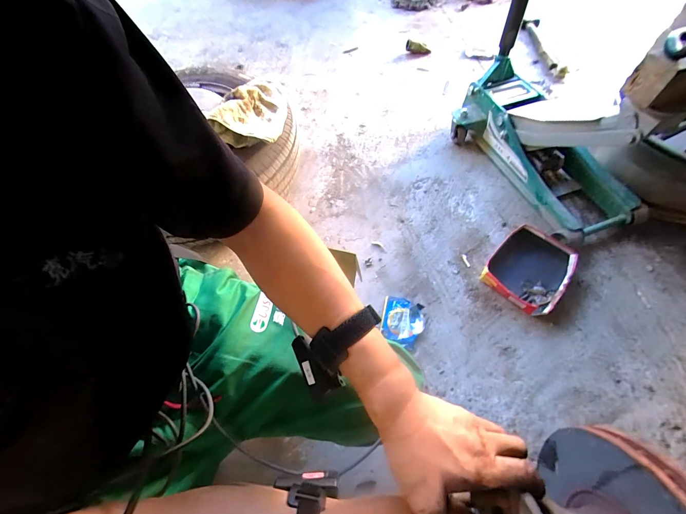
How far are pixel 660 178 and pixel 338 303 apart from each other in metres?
1.025

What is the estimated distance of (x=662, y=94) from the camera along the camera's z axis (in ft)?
1.876

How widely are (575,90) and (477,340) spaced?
1.176 meters

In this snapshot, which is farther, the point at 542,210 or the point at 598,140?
the point at 542,210

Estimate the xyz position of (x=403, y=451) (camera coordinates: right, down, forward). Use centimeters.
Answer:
(5.1, 16.2, 25.0)

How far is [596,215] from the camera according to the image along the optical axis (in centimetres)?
85.9

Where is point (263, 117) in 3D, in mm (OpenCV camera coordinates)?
(-201, -354, 758)

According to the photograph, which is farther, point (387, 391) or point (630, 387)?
point (630, 387)

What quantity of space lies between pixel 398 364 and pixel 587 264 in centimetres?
76.7

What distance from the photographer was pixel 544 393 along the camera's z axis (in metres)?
0.636

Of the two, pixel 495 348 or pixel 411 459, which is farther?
pixel 495 348

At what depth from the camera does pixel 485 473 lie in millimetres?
246

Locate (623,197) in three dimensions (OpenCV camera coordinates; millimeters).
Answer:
(770, -164, 822)

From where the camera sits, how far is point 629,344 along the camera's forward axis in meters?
0.676

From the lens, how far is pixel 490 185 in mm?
930

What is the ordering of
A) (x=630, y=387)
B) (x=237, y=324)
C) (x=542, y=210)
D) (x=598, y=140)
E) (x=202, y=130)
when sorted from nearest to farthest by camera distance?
1. (x=202, y=130)
2. (x=237, y=324)
3. (x=630, y=387)
4. (x=598, y=140)
5. (x=542, y=210)

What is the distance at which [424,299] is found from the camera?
0.747 meters

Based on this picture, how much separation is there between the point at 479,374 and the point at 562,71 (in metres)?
1.283

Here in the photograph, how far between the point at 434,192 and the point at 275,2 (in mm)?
1272

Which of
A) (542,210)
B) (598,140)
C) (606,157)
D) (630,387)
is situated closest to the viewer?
(630,387)

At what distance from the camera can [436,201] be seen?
0.913 metres

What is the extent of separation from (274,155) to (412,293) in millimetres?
505

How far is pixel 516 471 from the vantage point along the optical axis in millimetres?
253
